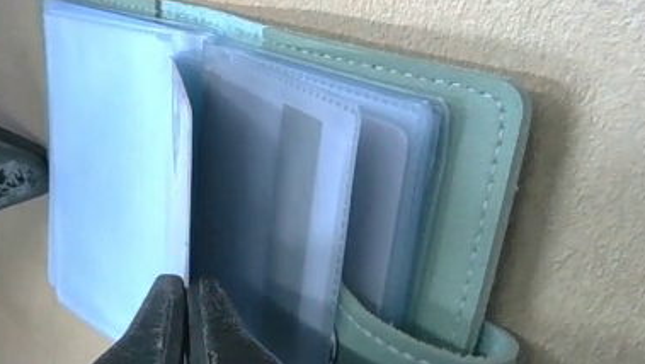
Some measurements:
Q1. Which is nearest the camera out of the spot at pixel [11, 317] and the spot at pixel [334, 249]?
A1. spot at pixel [334, 249]

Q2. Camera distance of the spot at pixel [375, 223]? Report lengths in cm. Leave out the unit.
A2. 13.4

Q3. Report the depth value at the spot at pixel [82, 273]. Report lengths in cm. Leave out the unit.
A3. 21.5

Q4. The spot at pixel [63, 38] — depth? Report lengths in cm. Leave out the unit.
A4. 20.1

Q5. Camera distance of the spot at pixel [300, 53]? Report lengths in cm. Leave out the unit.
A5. 15.3

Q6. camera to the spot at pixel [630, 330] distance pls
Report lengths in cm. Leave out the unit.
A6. 11.9

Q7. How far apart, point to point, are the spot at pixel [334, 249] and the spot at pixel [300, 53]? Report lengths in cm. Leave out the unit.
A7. 4.2

